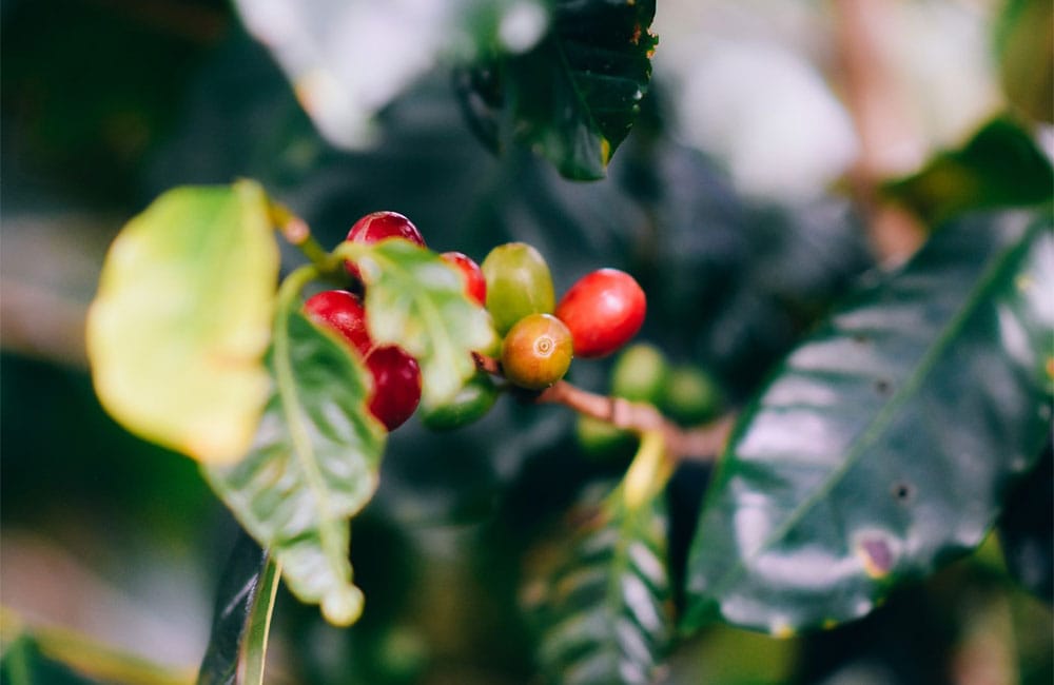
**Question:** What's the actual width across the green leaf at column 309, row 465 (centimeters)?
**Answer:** 2.4 cm.

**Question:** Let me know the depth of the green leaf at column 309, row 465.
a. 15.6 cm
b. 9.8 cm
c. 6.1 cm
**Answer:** a.

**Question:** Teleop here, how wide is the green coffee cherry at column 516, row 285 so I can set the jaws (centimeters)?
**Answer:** 1.1 cm.

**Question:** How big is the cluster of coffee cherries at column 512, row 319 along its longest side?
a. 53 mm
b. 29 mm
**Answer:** a.

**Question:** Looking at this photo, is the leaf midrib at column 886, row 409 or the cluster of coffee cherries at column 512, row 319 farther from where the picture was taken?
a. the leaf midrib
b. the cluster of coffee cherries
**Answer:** a.

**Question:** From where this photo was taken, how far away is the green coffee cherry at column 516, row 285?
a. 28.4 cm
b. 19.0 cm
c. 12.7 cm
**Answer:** b.

